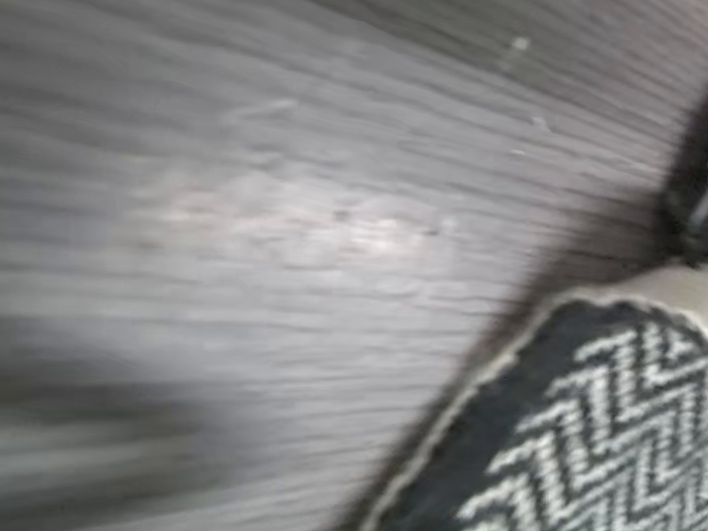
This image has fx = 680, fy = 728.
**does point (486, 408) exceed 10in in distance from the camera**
no

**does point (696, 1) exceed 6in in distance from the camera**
no

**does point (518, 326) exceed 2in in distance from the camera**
yes

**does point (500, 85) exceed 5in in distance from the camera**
no

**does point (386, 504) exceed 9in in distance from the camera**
no

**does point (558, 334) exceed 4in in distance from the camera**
yes

